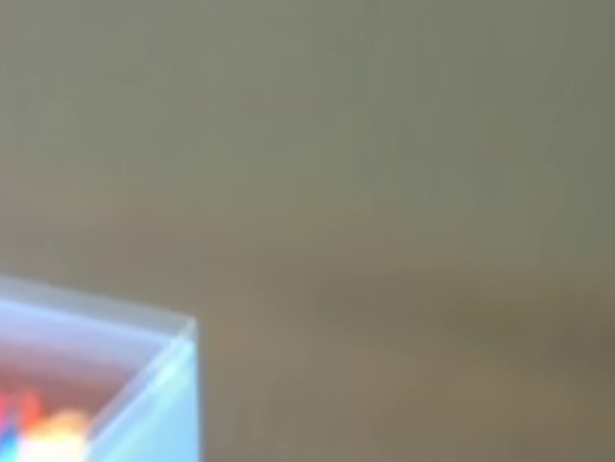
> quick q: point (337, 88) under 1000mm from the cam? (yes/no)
Yes
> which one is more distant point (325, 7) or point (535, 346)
Point (325, 7)
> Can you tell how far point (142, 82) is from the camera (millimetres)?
695mm
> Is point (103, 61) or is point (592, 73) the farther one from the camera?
Point (103, 61)
